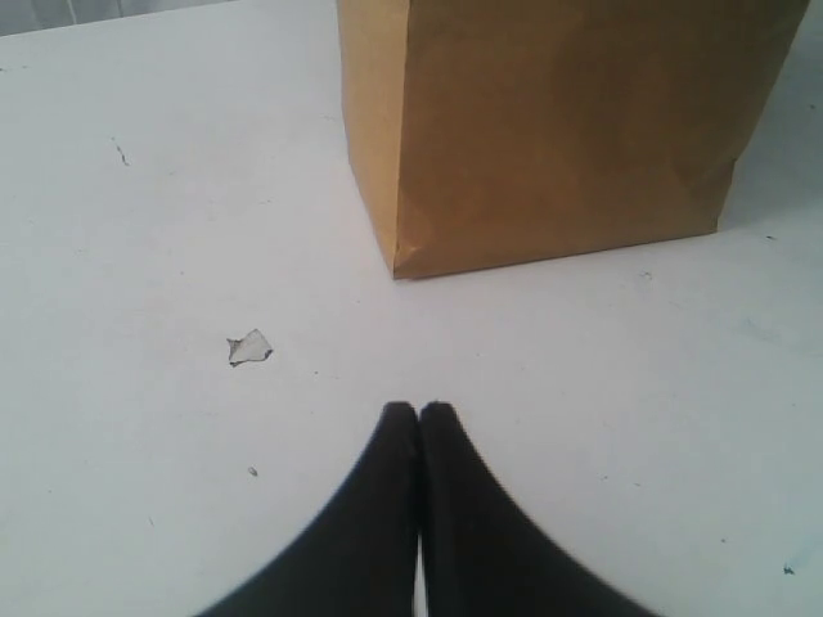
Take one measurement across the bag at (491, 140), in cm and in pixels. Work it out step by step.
Physical span ≈ 22.3 cm
Opposite edges: (349, 140), (749, 140)
Apparent span = 749 - 349 = 400 px
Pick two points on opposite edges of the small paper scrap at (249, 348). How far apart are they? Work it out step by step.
Physical span ≈ 1.9 cm
Opposite edges: (229, 355), (268, 342)
Apparent span = sqrt((268 - 229)^2 + (355 - 342)^2) = 41 px
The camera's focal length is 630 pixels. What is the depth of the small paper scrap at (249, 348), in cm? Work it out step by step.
Depth = focal length * physical span / apparent span = 630 * 1.9 / 41 = 29.2 cm
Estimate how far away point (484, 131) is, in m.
0.292
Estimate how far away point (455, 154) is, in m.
0.297
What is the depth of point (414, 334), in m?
0.316
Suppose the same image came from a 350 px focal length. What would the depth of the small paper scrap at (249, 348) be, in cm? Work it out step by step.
Depth = focal length * physical span / apparent span = 350 * 1.9 / 41 = 16.2 cm
